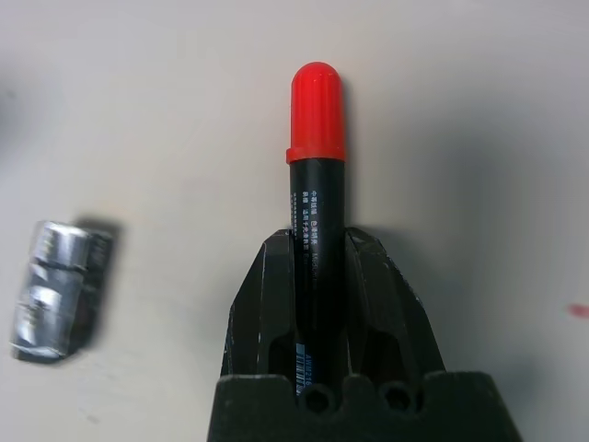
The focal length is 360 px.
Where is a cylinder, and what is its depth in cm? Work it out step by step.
Pixel: (60, 290)
Endpoints: (47, 363), (74, 225)
Apparent size = sqrt((74 - 47)^2 + (363 - 225)^2) = 141 px
Actual size: about 4.3 cm
Depth = focal length * actual size / apparent size = 360 * 4.3 / 141 = 11.0 cm
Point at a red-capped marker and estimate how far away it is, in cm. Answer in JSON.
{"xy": [316, 175], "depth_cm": 11.0}
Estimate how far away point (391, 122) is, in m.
0.122
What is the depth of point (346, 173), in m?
0.123
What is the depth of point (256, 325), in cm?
8.2
